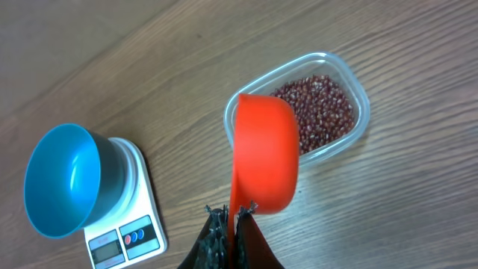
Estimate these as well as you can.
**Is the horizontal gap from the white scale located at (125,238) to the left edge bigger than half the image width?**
No

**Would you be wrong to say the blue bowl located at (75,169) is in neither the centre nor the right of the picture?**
No

